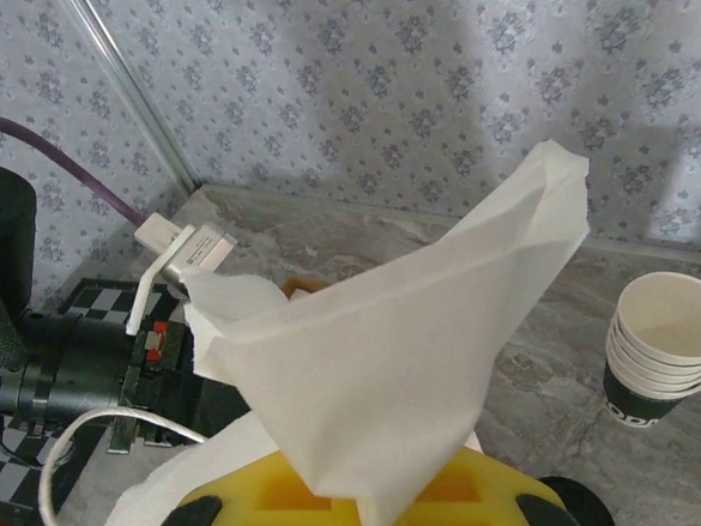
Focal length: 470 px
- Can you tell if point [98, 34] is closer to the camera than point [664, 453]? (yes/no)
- No
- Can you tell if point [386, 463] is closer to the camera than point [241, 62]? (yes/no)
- Yes
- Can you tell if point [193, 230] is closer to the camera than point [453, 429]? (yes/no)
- No
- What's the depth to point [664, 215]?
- 24.7 in
